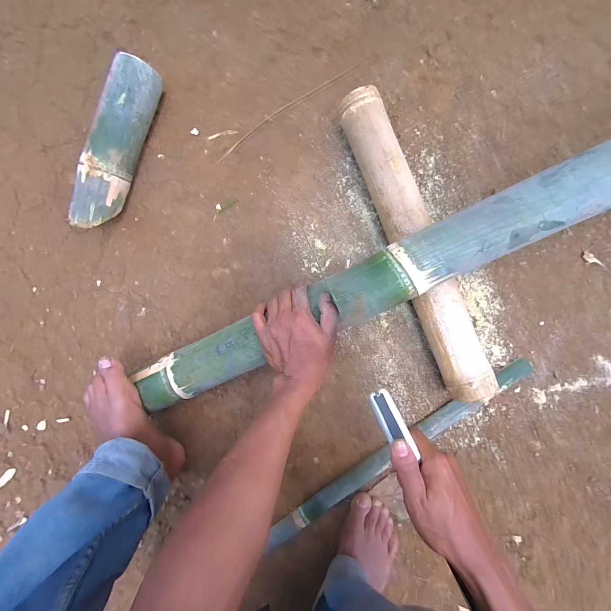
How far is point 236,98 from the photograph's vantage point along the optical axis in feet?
1.743

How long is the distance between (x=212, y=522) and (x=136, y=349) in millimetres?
386

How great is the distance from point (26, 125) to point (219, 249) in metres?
0.457

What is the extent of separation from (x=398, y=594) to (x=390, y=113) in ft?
2.658

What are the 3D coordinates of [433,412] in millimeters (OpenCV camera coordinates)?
(211, 177, 475)

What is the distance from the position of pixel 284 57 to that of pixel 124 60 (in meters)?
0.270

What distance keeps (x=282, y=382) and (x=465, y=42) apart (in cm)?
64.0

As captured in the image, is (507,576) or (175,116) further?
(175,116)

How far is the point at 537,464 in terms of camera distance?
46.0 centimetres

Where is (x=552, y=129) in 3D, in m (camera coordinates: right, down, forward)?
(0.404, -0.289, 0.473)

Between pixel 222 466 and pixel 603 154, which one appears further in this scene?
pixel 603 154

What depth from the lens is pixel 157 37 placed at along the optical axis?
1.819ft

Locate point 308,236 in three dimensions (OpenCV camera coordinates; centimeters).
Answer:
(0.5, -12.1, 50.8)

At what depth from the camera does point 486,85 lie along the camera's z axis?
1.599 feet

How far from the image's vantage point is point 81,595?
0.874 ft

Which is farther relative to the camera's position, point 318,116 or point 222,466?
point 318,116

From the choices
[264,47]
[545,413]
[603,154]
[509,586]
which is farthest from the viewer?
[264,47]

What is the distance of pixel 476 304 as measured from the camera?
0.476 m

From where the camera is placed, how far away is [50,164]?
1.837 feet

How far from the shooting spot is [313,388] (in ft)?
1.171

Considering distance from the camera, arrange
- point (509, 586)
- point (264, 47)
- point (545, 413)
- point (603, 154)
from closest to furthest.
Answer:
point (509, 586) → point (603, 154) → point (545, 413) → point (264, 47)

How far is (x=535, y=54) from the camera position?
480 millimetres

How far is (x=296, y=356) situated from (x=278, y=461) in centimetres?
11.7
